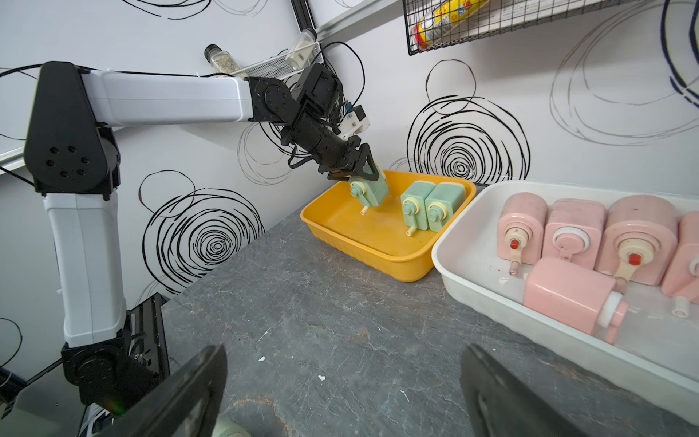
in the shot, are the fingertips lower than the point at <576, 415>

No.

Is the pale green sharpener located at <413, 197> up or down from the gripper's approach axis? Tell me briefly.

It's down.

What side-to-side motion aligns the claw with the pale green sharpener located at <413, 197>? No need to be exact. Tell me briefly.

0.14 m to the right, approximately.

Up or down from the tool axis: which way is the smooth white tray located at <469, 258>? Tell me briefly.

Move down.

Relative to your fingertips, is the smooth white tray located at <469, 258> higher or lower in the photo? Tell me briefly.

The smooth white tray located at <469, 258> is higher in the photo.

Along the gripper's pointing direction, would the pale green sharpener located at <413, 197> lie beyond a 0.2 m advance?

yes

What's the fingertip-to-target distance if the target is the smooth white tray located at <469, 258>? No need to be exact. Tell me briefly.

0.38 m from the fingertips.

